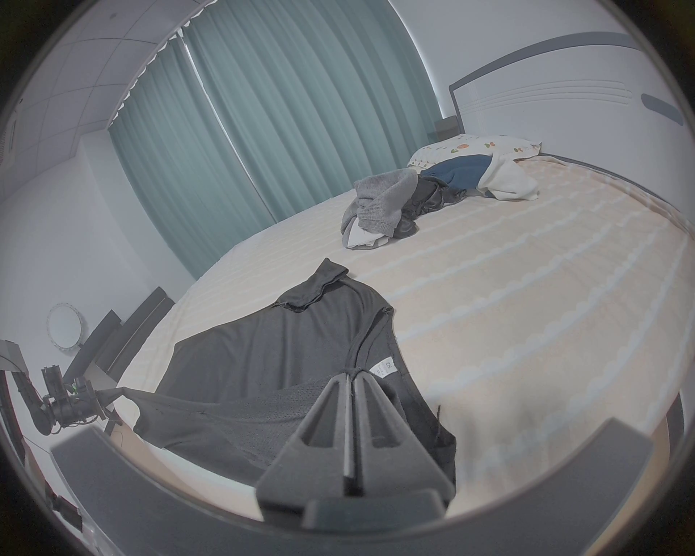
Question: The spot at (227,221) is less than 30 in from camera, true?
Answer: Nope.

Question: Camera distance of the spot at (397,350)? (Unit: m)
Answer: 0.203 m.

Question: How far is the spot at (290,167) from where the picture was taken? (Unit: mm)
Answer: 1414 mm.

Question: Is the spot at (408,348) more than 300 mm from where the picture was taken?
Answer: Nope.

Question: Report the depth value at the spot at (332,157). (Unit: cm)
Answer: 136.8 cm.

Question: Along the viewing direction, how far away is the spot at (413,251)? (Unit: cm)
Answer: 34.9 cm.

